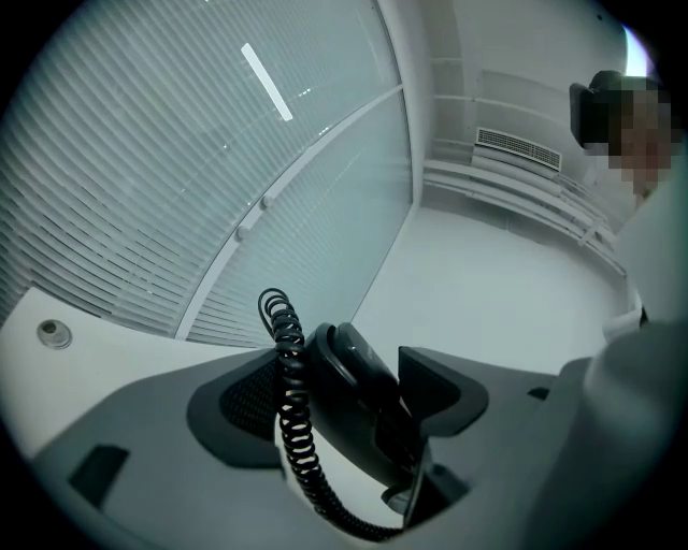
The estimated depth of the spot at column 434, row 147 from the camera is 1.57 meters.
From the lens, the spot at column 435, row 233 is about 1.58 meters away.
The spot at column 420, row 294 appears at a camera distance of 1.30 meters.
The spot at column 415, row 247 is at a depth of 1.55 meters.
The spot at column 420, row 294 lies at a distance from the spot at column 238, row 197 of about 1.38 meters.
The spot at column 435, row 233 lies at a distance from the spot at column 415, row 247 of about 0.32 meters.
